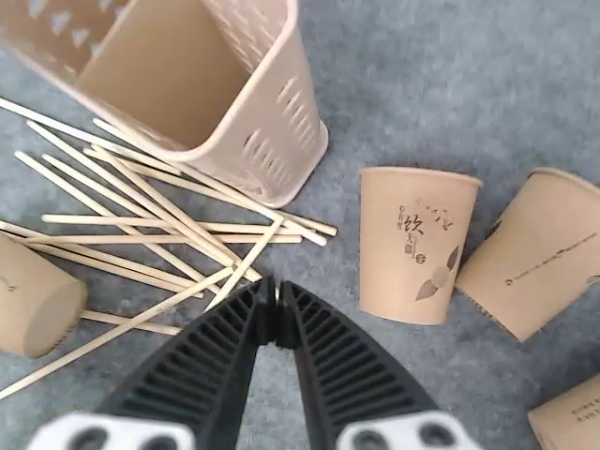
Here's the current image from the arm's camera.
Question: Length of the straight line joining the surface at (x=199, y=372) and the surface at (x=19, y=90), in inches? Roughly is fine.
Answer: ~14 inches

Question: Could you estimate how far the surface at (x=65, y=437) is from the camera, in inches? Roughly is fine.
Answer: ~3 inches

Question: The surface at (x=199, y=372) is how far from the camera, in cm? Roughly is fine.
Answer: ~9 centimeters

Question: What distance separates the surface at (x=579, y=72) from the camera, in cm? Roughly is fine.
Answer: ~30 centimeters

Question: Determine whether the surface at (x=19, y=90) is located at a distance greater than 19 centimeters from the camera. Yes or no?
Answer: yes

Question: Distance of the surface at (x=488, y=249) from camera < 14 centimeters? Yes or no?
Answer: no

